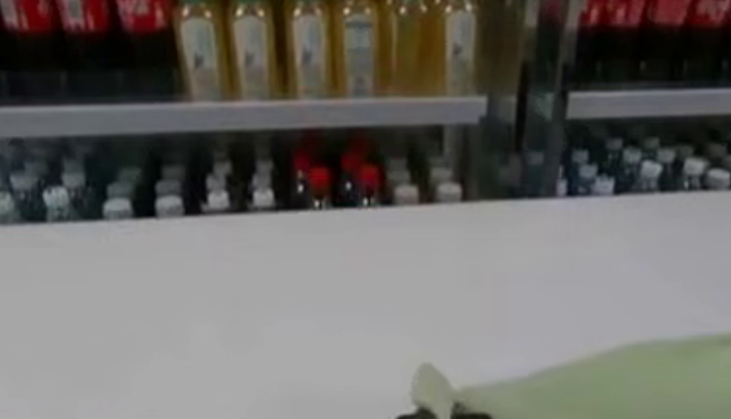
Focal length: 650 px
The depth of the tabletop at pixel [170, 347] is 0.302 meters.
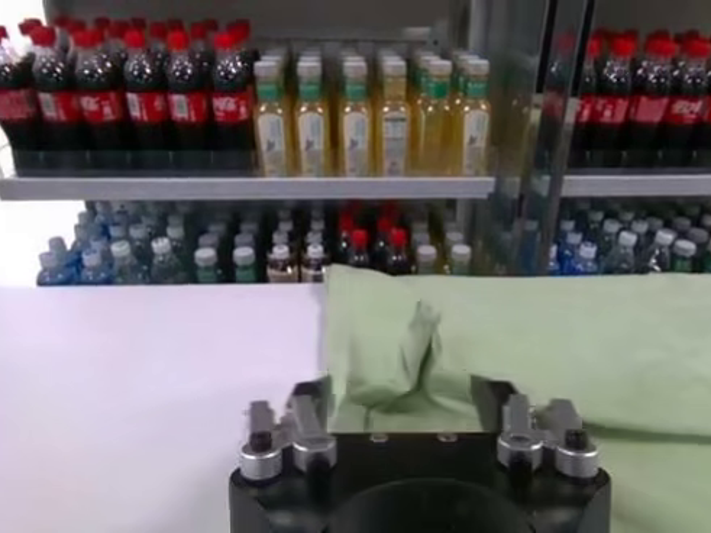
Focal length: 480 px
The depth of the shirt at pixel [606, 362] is 0.286 meters.
